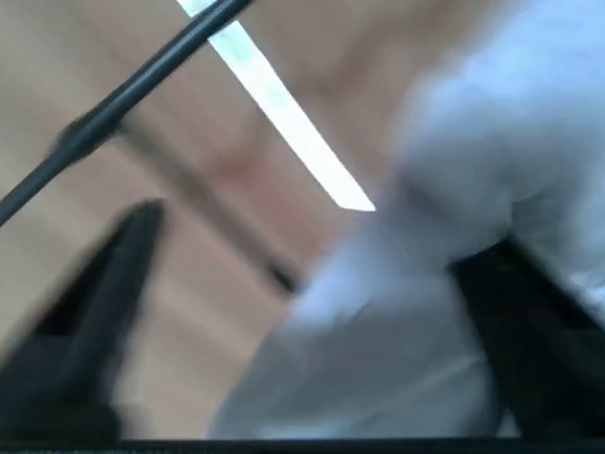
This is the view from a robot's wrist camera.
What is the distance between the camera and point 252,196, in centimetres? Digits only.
78.4
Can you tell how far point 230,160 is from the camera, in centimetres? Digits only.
73.3
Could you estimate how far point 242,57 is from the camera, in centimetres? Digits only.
59.8
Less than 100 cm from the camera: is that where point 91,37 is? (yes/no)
yes
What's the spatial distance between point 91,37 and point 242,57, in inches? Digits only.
8.5
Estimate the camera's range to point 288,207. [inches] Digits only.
32.3
